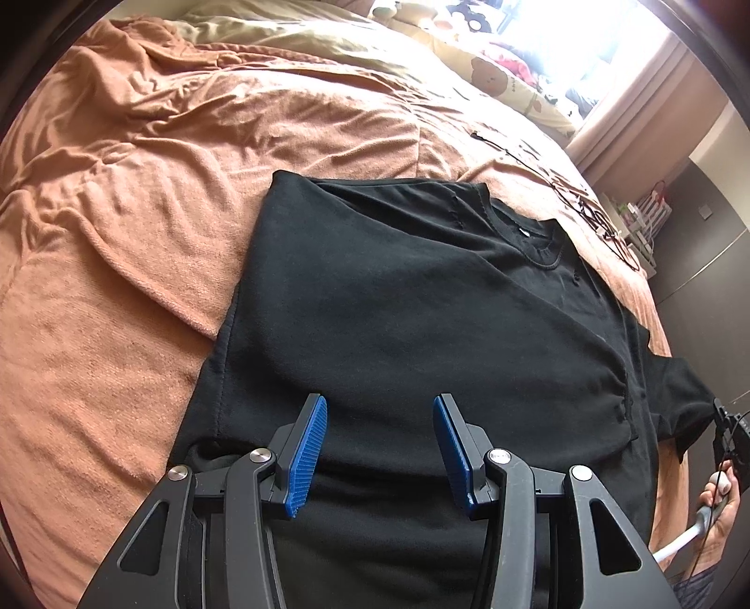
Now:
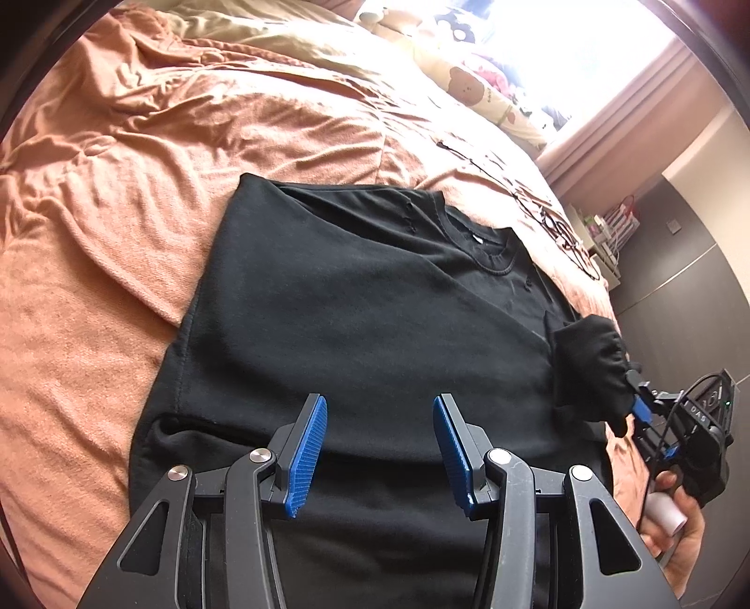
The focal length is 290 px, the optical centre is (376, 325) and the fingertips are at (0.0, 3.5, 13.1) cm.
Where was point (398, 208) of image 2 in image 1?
[444, 202]
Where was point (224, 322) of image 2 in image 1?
[267, 333]
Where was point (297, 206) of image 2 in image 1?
[339, 203]
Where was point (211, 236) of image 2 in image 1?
[246, 239]
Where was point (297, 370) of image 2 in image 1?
[356, 385]
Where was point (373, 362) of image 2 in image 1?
[435, 371]
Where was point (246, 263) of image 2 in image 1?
[289, 266]
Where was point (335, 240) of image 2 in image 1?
[384, 238]
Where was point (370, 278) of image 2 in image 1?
[424, 277]
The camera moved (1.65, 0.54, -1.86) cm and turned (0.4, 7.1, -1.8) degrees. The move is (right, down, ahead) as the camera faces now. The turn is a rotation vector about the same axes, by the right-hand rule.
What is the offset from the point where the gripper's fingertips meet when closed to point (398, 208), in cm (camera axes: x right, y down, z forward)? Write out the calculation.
Match in image 1: (444, 202)
Lens distortion: too large to triangulate
Depth ≈ 32.3 cm
Right of the camera ≈ 2.6 cm
Down from the camera ≈ -13.9 cm
Offset = (right, down, depth) − fingertips = (2.6, -13.9, 32.3) − (0.0, 3.5, 13.1) = (2.6, -17.4, 19.2) cm
If I closed now, would that point be between the fingertips? no
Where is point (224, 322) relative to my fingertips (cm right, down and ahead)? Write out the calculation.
Match in image 1: (267, 333)
Lens distortion: too large to triangulate
Depth ≈ 16.8 cm
Right of the camera ≈ -9.8 cm
Down from the camera ≈ -0.2 cm
Offset = (right, down, depth) − fingertips = (-9.8, -0.2, 16.8) − (0.0, 3.5, 13.1) = (-9.8, -3.7, 3.7) cm
If I closed now, would that point be between the fingertips? no
